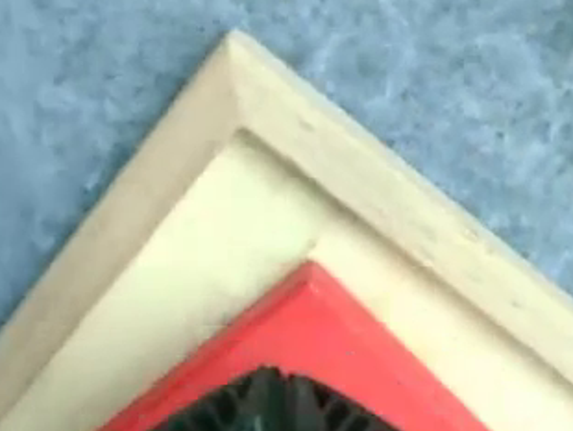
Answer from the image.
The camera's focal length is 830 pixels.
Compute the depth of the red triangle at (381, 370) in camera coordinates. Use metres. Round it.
0.13

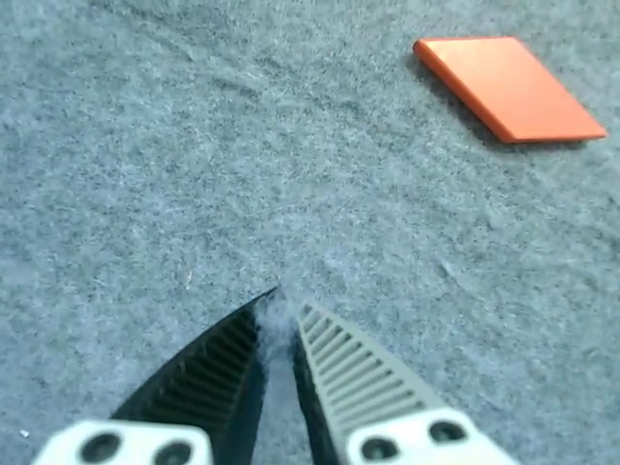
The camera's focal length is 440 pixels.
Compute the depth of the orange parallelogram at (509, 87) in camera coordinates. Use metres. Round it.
0.15

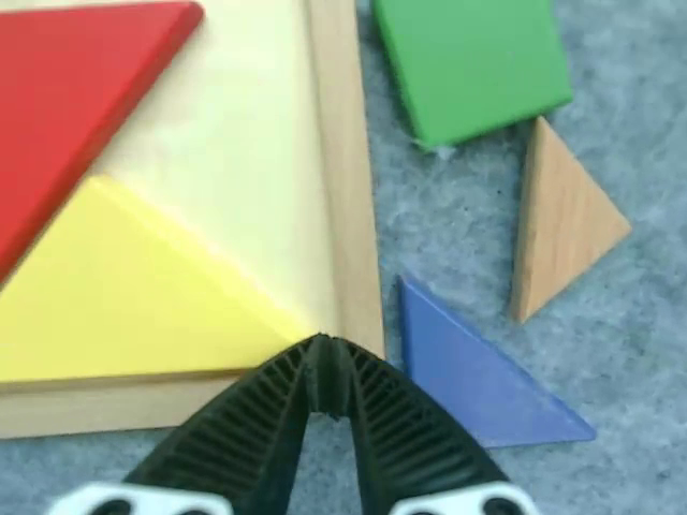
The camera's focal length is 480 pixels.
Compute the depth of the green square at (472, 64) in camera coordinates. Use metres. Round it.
0.10

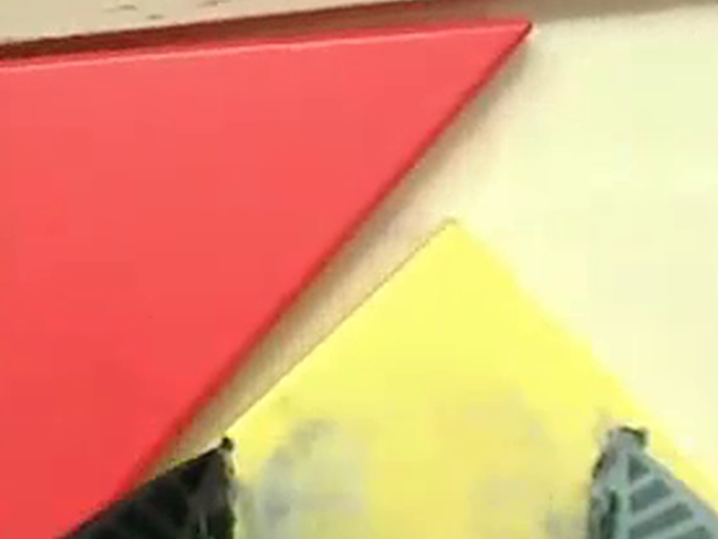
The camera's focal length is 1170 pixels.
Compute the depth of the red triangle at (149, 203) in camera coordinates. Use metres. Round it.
0.14

